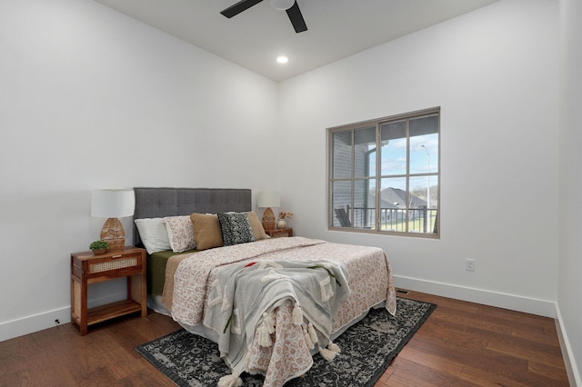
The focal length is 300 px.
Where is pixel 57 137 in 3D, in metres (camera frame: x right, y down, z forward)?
(-2.09, -0.50, 2.70)

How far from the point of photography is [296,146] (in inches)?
187

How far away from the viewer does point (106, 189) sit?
2.81 metres

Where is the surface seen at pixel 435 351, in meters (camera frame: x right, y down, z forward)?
(1.05, 1.15, 2.20)

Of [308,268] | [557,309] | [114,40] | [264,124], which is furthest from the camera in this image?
[264,124]

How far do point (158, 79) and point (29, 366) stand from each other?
2.87m

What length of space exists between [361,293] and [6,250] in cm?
294

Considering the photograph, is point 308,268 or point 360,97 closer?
point 308,268

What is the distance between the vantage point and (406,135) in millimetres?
3756

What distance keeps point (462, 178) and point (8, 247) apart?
4264 millimetres

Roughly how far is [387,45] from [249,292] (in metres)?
3.45

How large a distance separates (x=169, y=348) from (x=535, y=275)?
3.28 meters

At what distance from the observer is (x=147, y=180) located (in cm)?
333

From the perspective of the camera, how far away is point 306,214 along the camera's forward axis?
462 cm

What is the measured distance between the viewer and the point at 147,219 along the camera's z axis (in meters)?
3.14

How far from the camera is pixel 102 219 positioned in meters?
3.00

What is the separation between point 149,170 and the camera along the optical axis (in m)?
3.35

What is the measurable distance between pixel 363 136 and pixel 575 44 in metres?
2.51

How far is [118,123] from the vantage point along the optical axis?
311cm

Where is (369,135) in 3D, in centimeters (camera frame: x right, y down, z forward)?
(107, -79, 411)

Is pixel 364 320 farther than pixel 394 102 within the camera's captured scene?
No

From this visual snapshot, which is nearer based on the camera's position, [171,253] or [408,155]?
[171,253]

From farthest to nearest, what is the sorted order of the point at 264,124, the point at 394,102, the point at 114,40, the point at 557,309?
the point at 264,124
the point at 394,102
the point at 114,40
the point at 557,309
